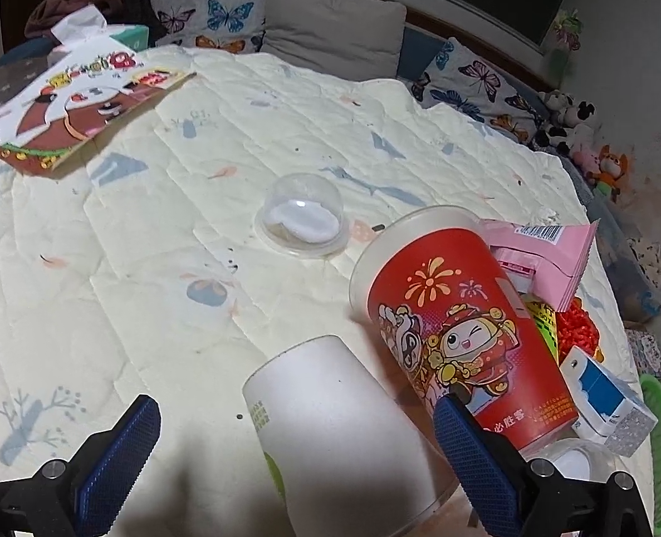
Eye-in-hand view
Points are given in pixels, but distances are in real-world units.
**What's the spatial distance between pixel (31,389) and pixel (587,339)? Roughly is fine.**
370 mm

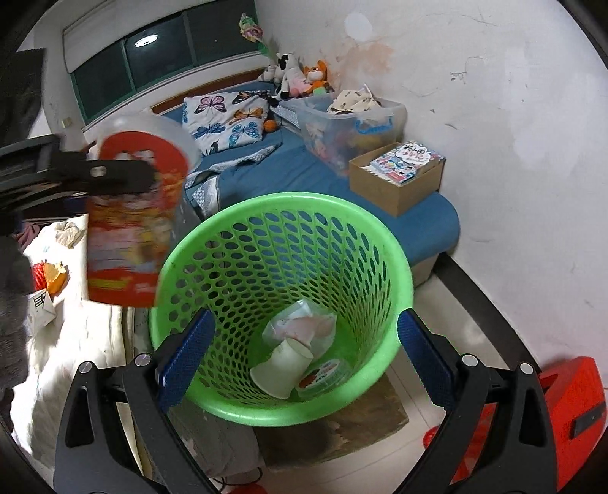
**What's the spatial distance between pixel (241,386) and pixel (209,151)? Roughly is fine.**
1382 mm

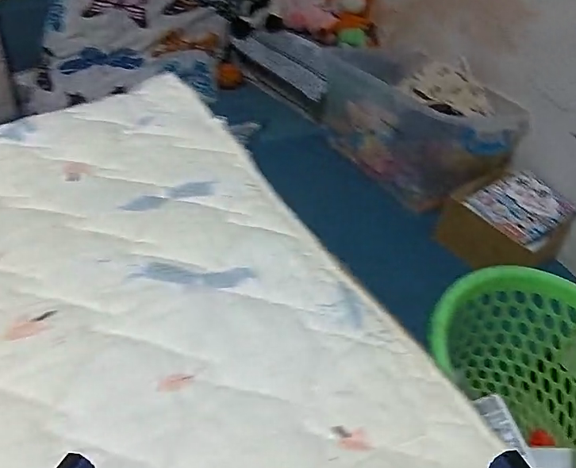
**What's the spatial distance between pixel (224,214) and pixel (226,355)? Roughly is fine.**
153 mm

